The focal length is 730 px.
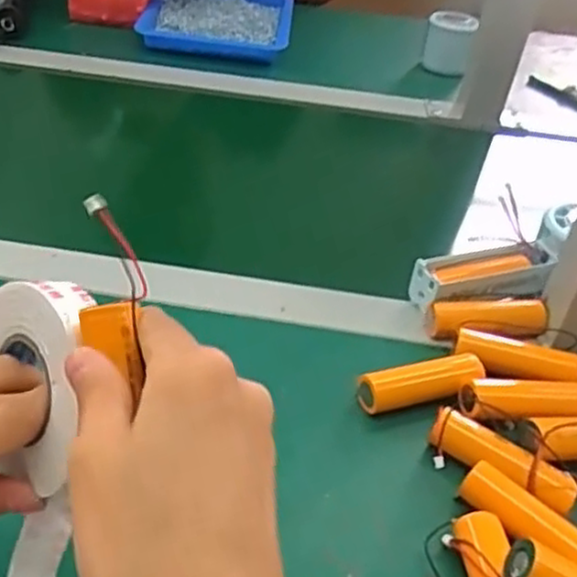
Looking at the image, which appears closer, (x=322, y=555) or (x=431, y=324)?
(x=322, y=555)

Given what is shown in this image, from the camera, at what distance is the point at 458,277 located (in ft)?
1.615

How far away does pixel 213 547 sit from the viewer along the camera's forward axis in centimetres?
18.4

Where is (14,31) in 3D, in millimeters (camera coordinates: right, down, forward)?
(-303, -285, 759)

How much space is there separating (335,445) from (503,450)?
8.4 centimetres

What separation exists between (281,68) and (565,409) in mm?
514

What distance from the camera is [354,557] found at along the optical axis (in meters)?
0.356

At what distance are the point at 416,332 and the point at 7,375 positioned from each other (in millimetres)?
279

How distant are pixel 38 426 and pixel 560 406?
0.290m

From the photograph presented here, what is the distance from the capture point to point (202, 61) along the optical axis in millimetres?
786

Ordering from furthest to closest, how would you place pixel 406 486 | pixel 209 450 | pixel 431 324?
1. pixel 431 324
2. pixel 406 486
3. pixel 209 450

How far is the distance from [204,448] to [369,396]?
24.4cm

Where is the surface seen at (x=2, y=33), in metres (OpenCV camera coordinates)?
(-0.314, -0.280, 0.751)

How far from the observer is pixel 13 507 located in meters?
0.269

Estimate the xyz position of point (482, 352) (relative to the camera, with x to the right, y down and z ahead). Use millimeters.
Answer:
(113, 36, 451)

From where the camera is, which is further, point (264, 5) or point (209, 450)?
point (264, 5)

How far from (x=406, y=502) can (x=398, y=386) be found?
0.063 m

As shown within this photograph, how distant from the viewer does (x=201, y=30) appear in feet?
2.688

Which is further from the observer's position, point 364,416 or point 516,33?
point 516,33

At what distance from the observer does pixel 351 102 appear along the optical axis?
2.467ft

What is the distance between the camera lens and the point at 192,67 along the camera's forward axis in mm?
775

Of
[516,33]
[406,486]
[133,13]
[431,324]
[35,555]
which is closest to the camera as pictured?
[35,555]

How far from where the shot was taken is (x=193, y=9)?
88.5 centimetres
